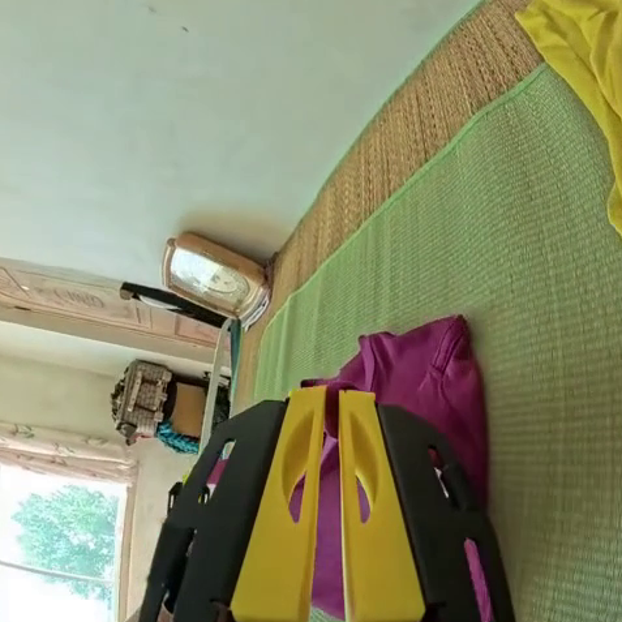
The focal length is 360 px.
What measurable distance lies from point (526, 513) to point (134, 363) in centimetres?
290.7

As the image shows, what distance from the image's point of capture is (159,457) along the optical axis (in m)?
3.117

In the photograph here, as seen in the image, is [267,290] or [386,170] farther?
[267,290]

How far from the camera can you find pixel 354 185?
0.779 m

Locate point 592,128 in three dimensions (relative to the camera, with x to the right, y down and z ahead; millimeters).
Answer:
(249, -185, 260)

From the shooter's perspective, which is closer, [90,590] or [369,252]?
[369,252]

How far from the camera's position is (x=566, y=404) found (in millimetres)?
225

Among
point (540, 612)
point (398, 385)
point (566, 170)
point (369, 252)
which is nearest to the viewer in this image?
point (540, 612)

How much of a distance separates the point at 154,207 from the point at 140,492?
2.933 m

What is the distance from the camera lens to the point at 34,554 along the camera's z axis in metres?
2.488

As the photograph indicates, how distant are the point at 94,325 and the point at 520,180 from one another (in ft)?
8.790

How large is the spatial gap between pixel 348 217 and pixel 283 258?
1.514 ft

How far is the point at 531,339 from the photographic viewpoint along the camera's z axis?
27.6 centimetres

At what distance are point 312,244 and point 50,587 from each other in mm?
4195

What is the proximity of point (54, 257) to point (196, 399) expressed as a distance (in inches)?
69.34

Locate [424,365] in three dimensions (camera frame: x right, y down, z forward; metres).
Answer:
(0.121, 0.055, 0.374)

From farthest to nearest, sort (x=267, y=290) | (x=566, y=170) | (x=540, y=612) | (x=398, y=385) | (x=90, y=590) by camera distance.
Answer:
(x=90, y=590) → (x=267, y=290) → (x=398, y=385) → (x=566, y=170) → (x=540, y=612)

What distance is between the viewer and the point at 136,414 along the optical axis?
2510mm

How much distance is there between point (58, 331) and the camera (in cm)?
228.3

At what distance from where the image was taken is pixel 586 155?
0.866 ft

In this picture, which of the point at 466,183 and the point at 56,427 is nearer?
the point at 466,183

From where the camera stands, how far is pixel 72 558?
2.611 metres

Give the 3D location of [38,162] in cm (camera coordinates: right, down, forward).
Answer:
(-80.9, -49.7, 90.5)
